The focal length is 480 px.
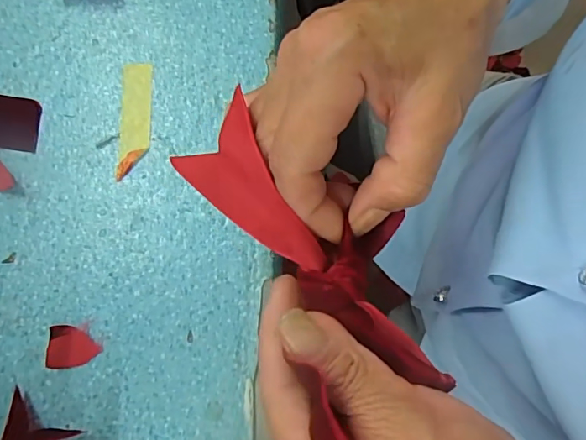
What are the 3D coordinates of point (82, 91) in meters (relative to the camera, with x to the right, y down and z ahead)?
(-0.127, -0.078, 0.288)

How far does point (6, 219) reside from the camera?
0.271 meters

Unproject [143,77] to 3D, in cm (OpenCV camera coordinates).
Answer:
(-9.1, -8.6, 28.9)

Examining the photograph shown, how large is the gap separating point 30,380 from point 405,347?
7.80 inches

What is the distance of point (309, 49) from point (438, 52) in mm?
43

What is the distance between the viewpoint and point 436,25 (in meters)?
0.156

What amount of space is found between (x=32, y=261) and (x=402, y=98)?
0.714 feet

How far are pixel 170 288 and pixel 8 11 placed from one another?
0.207 meters

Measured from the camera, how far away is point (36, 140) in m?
0.282

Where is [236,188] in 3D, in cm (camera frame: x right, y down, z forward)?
(-2.2, -1.2, 18.7)

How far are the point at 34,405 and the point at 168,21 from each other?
0.232 meters

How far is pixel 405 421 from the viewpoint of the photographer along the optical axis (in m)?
0.151

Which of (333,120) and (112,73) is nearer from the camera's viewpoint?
(333,120)

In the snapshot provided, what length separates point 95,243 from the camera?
0.875 feet

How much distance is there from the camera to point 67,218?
0.270 metres

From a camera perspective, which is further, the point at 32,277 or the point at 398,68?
the point at 32,277

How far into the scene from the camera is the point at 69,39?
295 millimetres

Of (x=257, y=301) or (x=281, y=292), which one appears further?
(x=257, y=301)

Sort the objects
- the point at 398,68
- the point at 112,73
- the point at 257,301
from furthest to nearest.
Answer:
the point at 112,73 > the point at 257,301 > the point at 398,68

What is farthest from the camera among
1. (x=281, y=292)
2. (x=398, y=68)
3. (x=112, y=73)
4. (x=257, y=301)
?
(x=112, y=73)

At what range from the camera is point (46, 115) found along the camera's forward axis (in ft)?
0.933

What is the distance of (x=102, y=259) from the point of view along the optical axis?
265 millimetres
